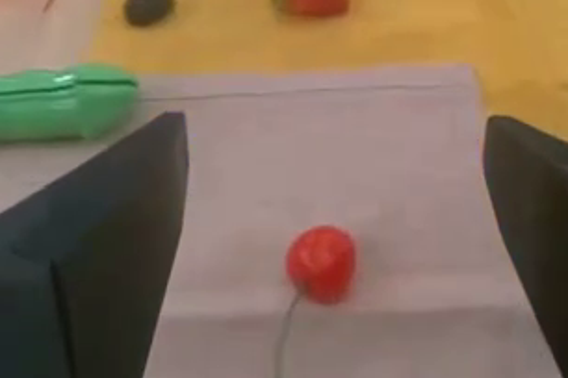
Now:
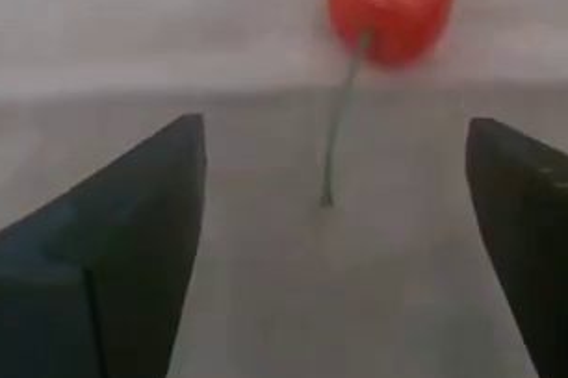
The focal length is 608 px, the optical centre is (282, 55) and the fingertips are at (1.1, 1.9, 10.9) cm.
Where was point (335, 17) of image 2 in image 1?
[288, 273]
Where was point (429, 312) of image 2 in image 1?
out of view
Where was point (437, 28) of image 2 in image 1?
[346, 280]
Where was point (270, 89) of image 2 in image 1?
[248, 315]
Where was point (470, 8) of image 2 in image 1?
[376, 264]
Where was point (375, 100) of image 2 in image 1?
[311, 320]
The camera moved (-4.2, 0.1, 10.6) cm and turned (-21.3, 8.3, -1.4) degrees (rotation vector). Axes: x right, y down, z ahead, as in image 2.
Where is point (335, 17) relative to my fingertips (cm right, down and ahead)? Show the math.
Same point in image 1: (288, 273)
Lens distortion: small
Without the rotation = (288, 273) rotated by (21.3, -8.3, 1.4) degrees = (198, 38)
Disparity in x = 198 - 335 = -137 px
Pixels from centre = 198 - 282 = -84 px
Depth = (focal length * move right - pixels from centre * move ahead) / disparity = (608 * (-4.2) - (-84) * 10.6) / (-137) = (-2553.6 - (-890.4)) / (-137) = -1663.2 / (-137) = 12.1 cm
Right of the camera = (x - centre x) * depth / focal length = (335 - 282) * 12.1 / 608 = 1.1 cm
Down from the camera = (y - centre y) * depth / focal length = (17 - 55) * 12.1 / 608 = -0.8 cm
Offset = (right, down, depth) - fingertips = (1.1, -0.8, 12.1) - (1.1, 1.9, 10.9) = (0.0, -2.7, 1.2) cm
Is that point where the fingertips would close? no
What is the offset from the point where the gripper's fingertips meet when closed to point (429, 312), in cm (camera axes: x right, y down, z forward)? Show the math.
Same point in image 1: out of view, so can't triangulate
Depth ~ 11.0 cm
Right of the camera = (x - centre x) * depth / focal length = (429 - 282) * 11.0 / 608 = 2.7 cm
Down from the camera = (y - centre y) * depth / focal length = (312 - 55) * 11.0 / 608 = 4.6 cm
Offset = (right, down, depth) - fingertips = (2.7, 4.6, 11.0) - (1.1, 1.9, 10.9) = (1.6, 2.7, 0.1) cm
Is that point where the fingertips would close? no
